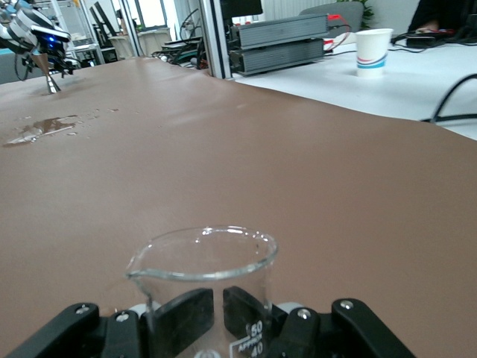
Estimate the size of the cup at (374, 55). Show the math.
True size ≈ 9.0 cm
Edges: (374, 29), (374, 77)
Size in pixels = 77 - 29 = 48 px
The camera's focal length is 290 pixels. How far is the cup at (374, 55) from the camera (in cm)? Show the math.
Distance from the camera = focal length × true size / size in pixels = 290 × 9.0 / 48 = 54.4 cm
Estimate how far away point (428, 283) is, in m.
0.16
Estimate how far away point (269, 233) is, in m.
0.21
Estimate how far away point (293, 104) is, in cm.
47.4
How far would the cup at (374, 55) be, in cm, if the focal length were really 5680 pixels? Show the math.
Distance from the camera = focal length × true size / size in pixels = 5680 × 9.0 / 48 = 1065.0 cm
